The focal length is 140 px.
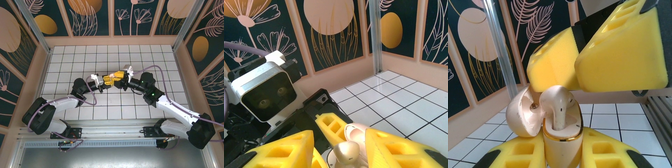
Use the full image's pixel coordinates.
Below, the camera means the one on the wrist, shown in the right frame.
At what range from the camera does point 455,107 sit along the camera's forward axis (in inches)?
21.32

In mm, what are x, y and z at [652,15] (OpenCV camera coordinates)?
(33, -25, 49)

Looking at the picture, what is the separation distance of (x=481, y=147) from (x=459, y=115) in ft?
0.56

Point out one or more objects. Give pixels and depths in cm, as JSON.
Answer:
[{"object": "charging case", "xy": [563, 147], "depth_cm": 6.6}]

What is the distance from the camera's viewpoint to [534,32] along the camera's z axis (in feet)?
2.32

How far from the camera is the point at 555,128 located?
2.76 inches

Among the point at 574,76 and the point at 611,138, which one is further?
the point at 574,76

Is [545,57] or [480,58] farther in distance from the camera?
[480,58]

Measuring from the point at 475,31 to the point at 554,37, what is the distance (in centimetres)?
69.1

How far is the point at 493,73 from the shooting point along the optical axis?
73.9 cm

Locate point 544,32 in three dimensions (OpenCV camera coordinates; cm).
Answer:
(-7.5, -26.0, 69.5)

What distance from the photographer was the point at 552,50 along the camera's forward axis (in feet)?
0.31

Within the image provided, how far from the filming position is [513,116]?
0.07 meters

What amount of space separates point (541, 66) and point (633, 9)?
5.7 cm

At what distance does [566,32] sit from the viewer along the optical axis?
10.8cm

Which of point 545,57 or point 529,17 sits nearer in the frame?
point 545,57

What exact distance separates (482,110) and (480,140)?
16.4 cm

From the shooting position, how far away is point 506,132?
56.2 cm
